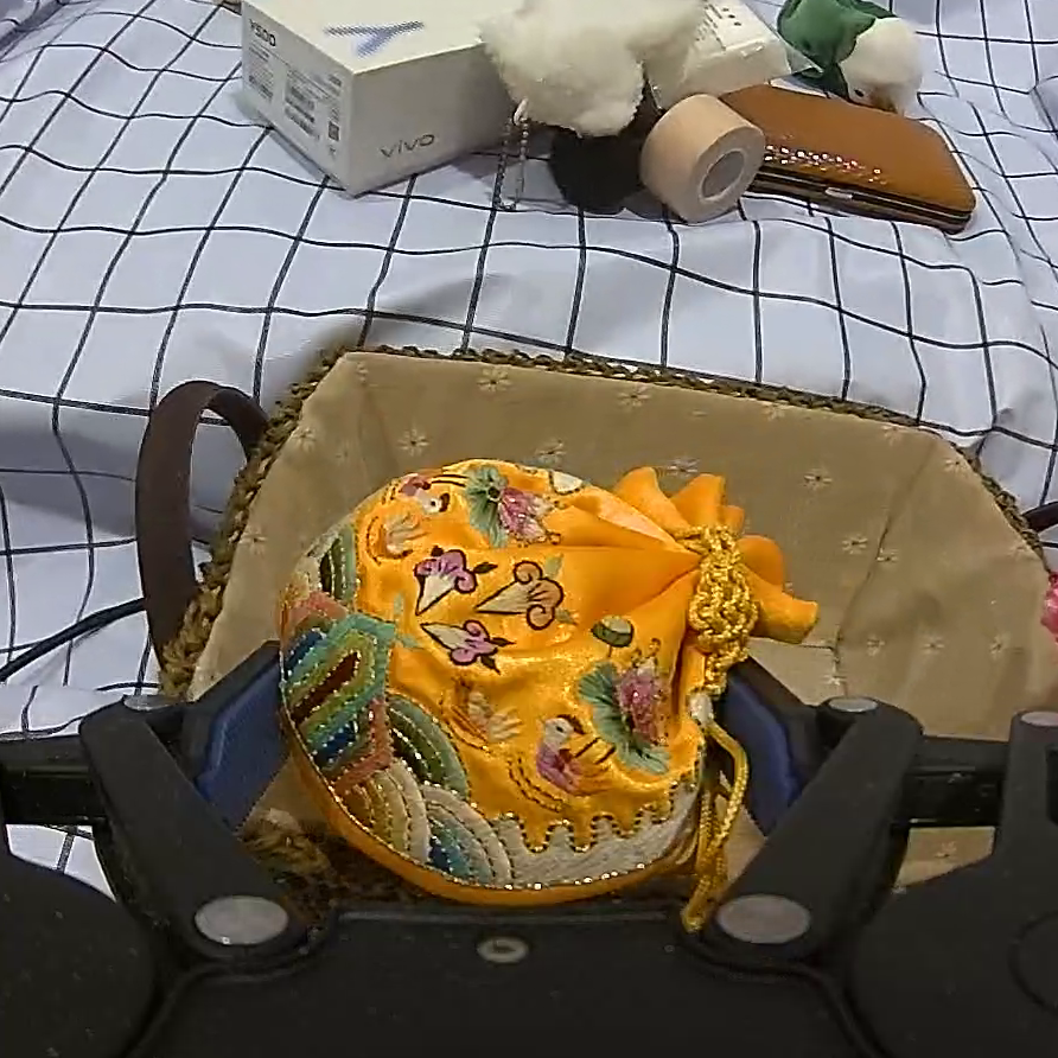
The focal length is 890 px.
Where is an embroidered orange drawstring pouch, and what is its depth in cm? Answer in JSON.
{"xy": [510, 676], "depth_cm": 11.3}
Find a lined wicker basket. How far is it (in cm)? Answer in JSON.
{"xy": [890, 497], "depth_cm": 29.2}
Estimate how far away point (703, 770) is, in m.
0.116
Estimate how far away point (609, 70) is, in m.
0.298
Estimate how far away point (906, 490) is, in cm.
28.9
